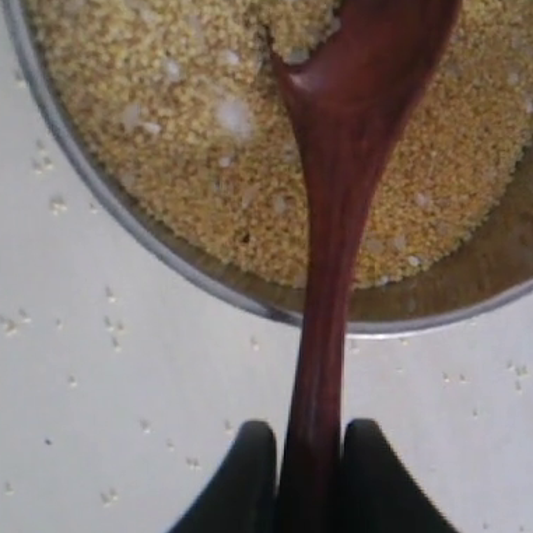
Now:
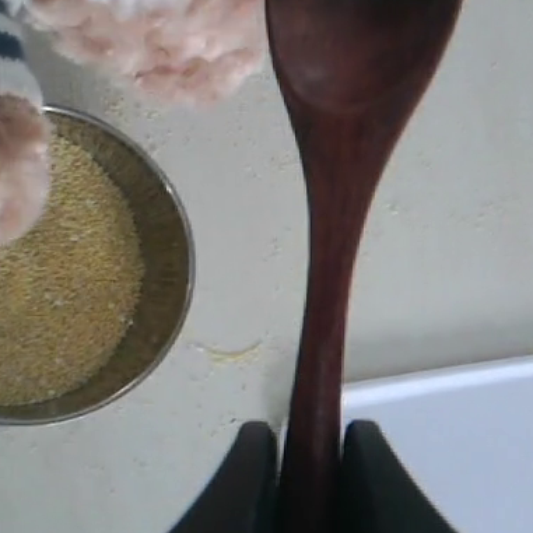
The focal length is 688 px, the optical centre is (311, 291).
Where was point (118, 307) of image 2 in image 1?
[523, 81]
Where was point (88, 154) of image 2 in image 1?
out of view
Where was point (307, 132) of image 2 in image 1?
moved
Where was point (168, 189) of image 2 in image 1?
out of view
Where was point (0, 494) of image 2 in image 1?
hidden
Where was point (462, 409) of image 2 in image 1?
out of view
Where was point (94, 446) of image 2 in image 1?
[448, 345]
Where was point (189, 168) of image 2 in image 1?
out of view
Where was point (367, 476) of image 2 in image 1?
on the gripper
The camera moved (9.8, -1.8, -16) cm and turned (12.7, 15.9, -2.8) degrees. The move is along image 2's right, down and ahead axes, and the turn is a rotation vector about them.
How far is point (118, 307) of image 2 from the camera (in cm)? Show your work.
In image 1: (523, 81)
Lens distortion: small
With the camera's turn undone = (523, 81) rotated by (-12.7, -15.9, 2.8) degrees = (326, 251)
Disparity in x = 326 − 118 = 208 px
Pixels from centre = 326 − 311 = 15 px
Depth = (focal length × move right − pixels from centre × move ahead) ÷ disparity = (688 × 9.8 − 15 × (-16)) ÷ 208 = (6742.4 − (-240)) ÷ 208 = 6982.4 ÷ 208 = 33.6 cm
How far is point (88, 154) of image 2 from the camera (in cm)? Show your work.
In image 1: out of view, so can't triangulate
Depth ≈ 32.9 cm
